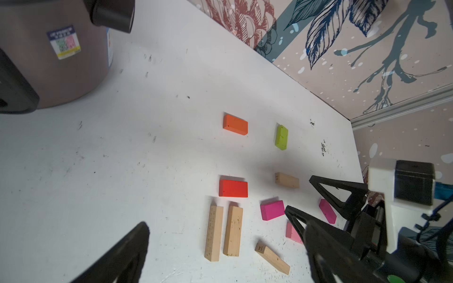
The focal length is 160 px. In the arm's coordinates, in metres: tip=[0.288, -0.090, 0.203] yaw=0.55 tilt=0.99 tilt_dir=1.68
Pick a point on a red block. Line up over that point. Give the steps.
Red block: at (235, 189)
Spot straight below the gripper: (157, 215)
Offset right in the picture ≈ 0.135 m
Offset up in the picture ≈ 0.042 m
Picture right, in the arm's axes = (cos(yaw), sin(yaw)) = (cos(0.55), sin(0.55)) = (0.853, 0.523)
Picture up, in the arm's axes = (-sin(yaw), cos(yaw)) = (-0.523, 0.853)
Move = offset right × picture right + offset up × picture up = 0.135 × (0.853, 0.523) + 0.042 × (-0.523, 0.853) = (0.093, 0.106) m
Target = tip + move = (0.288, -0.090) + (0.093, 0.106) = (0.381, 0.016) m
Length of the move = √(0.093² + 0.106²) = 0.141 m
Already lined up (within 0.02 m)? 0.141 ≥ 0.02, so no
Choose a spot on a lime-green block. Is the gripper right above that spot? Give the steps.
Lime-green block: at (282, 131)
Spot straight below the gripper: (157, 215)
Offset right in the picture ≈ 0.294 m
Offset up in the picture ≈ 0.194 m
Picture right, in the arm's axes = (cos(yaw), sin(yaw)) = (cos(0.55), sin(0.55)) = (0.853, 0.523)
Picture up, in the arm's axes = (-sin(yaw), cos(yaw)) = (-0.523, 0.853)
Move = offset right × picture right + offset up × picture up = 0.294 × (0.853, 0.523) + 0.194 × (-0.523, 0.853) = (0.149, 0.319) m
Target = tip + move = (0.288, -0.090) + (0.149, 0.319) = (0.437, 0.229) m
Length of the move = √(0.149² + 0.319²) = 0.352 m
Lined up (within 0.02 m)? 0.352 ≥ 0.02, so no
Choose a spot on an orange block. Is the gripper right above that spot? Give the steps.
Orange block: at (235, 125)
Spot straight below the gripper: (157, 215)
Offset right in the picture ≈ 0.135 m
Offset up in the picture ≈ 0.170 m
Picture right, in the arm's axes = (cos(yaw), sin(yaw)) = (cos(0.55), sin(0.55)) = (0.853, 0.523)
Picture up, in the arm's axes = (-sin(yaw), cos(yaw)) = (-0.523, 0.853)
Move = offset right × picture right + offset up × picture up = 0.135 × (0.853, 0.523) + 0.170 × (-0.523, 0.853) = (0.026, 0.216) m
Target = tip + move = (0.288, -0.090) + (0.026, 0.216) = (0.314, 0.126) m
Length of the move = √(0.026² + 0.216²) = 0.218 m
Lined up (within 0.02 m)? 0.218 ≥ 0.02, so no
